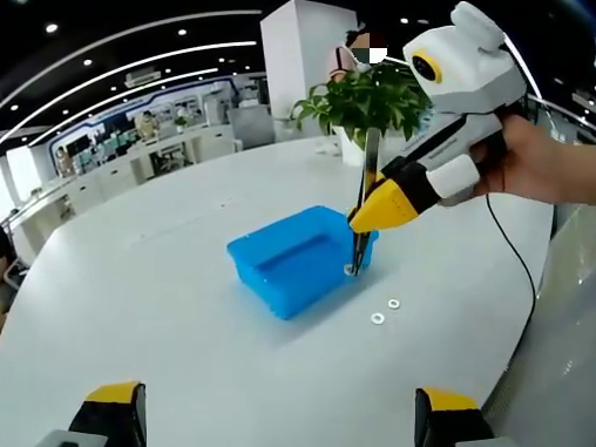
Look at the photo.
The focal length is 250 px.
nearer of the point at (x=472, y=210) and the point at (x=419, y=334)	The point at (x=419, y=334).
nearer of the point at (x=162, y=130) and the point at (x=235, y=69)	The point at (x=162, y=130).
nearer of the point at (x=322, y=122) and the point at (x=424, y=372)	The point at (x=424, y=372).
camera-to-point at (x=250, y=56) distance	481.2 cm.
the point at (x=162, y=130) to the point at (x=322, y=122) dist	416.6 cm.
